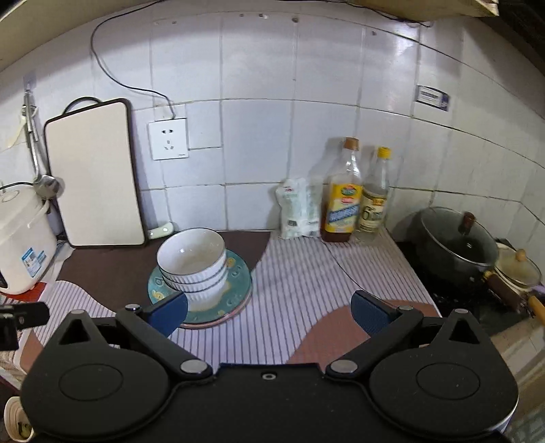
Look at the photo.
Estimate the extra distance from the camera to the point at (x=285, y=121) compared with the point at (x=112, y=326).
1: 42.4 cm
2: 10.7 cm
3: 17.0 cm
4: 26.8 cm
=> 1
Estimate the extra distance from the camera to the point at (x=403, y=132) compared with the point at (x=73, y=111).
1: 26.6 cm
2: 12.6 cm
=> 2
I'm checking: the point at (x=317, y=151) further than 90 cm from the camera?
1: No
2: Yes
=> 1
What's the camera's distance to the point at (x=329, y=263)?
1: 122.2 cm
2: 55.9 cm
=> 2
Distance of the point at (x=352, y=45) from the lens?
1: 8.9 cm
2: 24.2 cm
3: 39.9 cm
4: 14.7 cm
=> 3
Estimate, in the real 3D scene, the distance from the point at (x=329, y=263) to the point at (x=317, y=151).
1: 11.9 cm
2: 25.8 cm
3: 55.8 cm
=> 2
